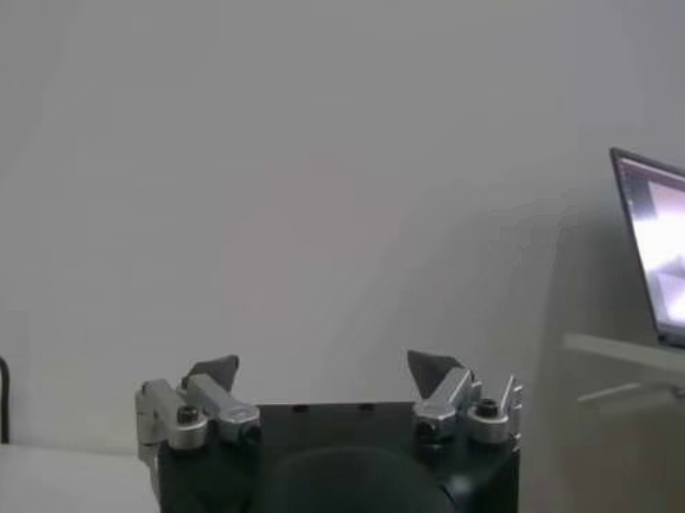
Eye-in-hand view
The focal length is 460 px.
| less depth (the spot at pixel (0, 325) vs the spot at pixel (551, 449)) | The spot at pixel (0, 325). |
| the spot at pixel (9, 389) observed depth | 45.7 cm. |
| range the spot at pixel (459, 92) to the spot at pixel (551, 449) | 54.6 cm. |
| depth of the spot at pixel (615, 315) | 75.7 cm. |
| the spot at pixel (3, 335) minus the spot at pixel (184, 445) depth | 32.7 cm. |
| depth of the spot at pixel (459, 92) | 66.8 cm. |
